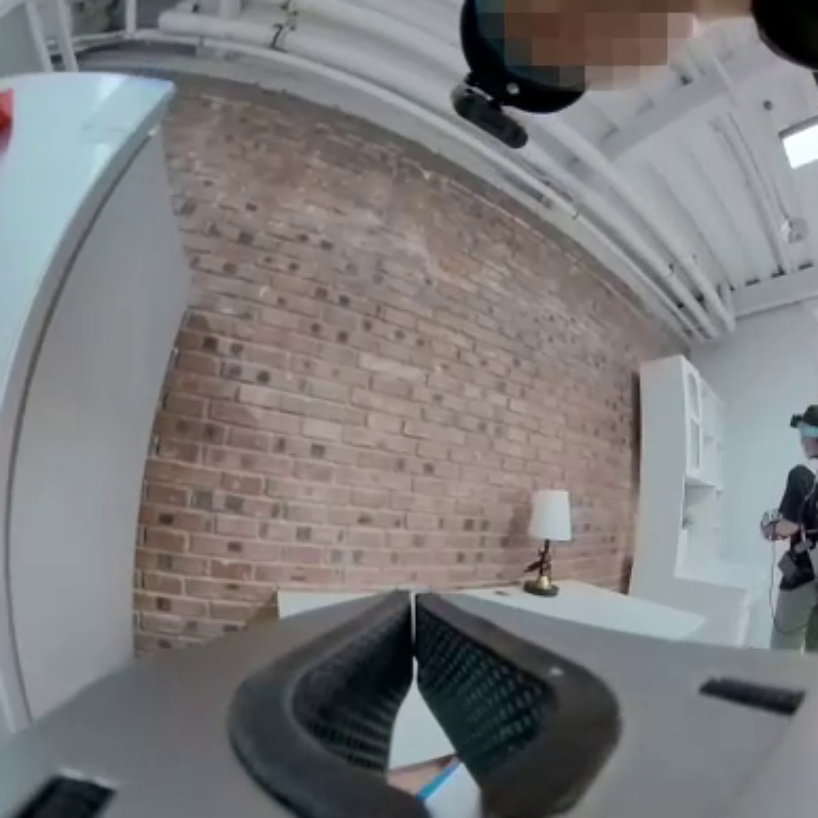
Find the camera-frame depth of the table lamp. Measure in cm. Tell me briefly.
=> Roughly 109.4cm.
